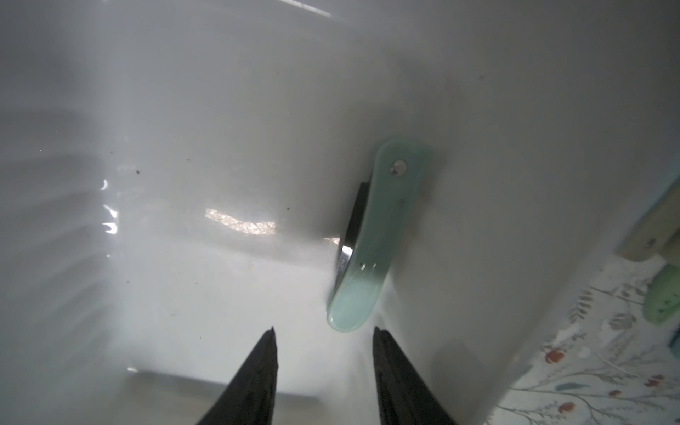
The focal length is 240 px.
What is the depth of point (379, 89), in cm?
9.0
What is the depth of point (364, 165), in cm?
10.1
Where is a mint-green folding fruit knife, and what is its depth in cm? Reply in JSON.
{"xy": [386, 197], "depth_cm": 9.6}
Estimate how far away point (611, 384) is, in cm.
16.2
